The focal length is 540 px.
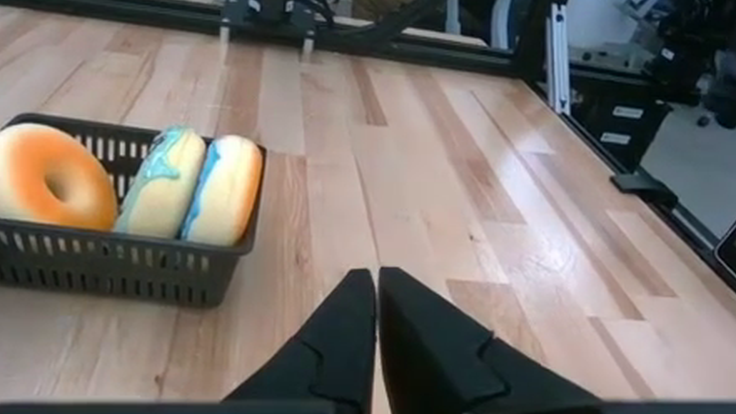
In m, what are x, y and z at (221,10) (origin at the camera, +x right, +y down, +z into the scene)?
(-0.207, -0.275, 0.737)

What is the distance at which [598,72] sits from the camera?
82.8cm

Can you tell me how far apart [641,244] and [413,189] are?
19.5 cm

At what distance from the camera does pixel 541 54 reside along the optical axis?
0.776 metres

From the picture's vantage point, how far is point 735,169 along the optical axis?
10.700 feet

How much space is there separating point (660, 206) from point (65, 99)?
0.570 metres

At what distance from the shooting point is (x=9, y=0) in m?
0.654

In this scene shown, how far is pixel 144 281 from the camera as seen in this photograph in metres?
0.292

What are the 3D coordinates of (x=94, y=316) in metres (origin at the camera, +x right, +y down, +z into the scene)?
(-0.149, 0.059, 0.284)

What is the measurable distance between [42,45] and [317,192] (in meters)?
0.386

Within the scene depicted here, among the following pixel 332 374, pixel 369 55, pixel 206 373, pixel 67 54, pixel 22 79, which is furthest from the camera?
pixel 369 55

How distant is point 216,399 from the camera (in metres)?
0.260

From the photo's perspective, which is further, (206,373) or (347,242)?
(347,242)

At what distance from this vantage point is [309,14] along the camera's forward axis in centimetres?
73.0

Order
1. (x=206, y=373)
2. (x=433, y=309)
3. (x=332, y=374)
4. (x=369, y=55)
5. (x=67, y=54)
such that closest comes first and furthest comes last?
(x=332, y=374), (x=433, y=309), (x=206, y=373), (x=67, y=54), (x=369, y=55)

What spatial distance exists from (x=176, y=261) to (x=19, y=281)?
0.311 ft

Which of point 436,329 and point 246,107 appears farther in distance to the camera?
point 246,107

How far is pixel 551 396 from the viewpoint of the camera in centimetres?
6.0

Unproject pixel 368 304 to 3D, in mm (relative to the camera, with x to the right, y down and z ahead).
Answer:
(0, 15, 86)

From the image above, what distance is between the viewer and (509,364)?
0.223ft

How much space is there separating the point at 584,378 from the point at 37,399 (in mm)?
291

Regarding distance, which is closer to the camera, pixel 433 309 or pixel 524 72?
pixel 433 309

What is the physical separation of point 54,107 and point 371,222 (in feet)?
0.997
